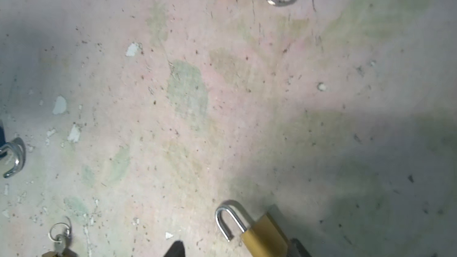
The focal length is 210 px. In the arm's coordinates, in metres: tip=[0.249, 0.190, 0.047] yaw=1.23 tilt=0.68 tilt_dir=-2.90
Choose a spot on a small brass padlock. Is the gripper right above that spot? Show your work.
Small brass padlock: pixel (264, 243)
Spot straight below the gripper: (248, 231)
Gap right in the picture: about 0.009 m
Gap up in the picture: about -0.004 m
Picture right, in the arm's axes = (cos(yaw), sin(yaw)) = (cos(1.23), sin(1.23)) = (0.334, 0.942)
Picture up, in the arm's axes = (-sin(yaw), cos(yaw)) = (-0.942, 0.334)
Move = gap right * picture right + gap up * picture up = 0.009 * (0.334, 0.942) + (-0.004) * (-0.942, 0.334) = (0.007, 0.007) m
Target = tip + move = (0.249, 0.190) + (0.007, 0.007) = (0.256, 0.197) m
Length of the move = sqrt(0.007^2 + 0.007^2) = 0.010 m
Lined up (within 0.02 m)? 0.010 < 0.02, so yes
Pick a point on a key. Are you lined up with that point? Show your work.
Key: pixel (59, 246)
Spot straight below the gripper: (248, 231)
Gap right in the picture: about -0.186 m
Gap up in the picture: about -0.040 m
Picture right, in the arm's axes = (cos(yaw), sin(yaw)) = (cos(1.23), sin(1.23)) = (0.334, 0.942)
Picture up, in the arm's axes = (-sin(yaw), cos(yaw)) = (-0.942, 0.334)
Move = gap right * picture right + gap up * picture up = -0.186 * (0.334, 0.942) + (-0.040) * (-0.942, 0.334) = (-0.024, -0.189) m
Target = tip + move = (0.249, 0.190) + (-0.024, -0.189) = (0.225, 0.001) m
Length of the move = sqrt((-0.024)^2 + (-0.189)^2) = 0.191 m
Lined up (within 0.02 m)? 0.191 >= 0.02, so no
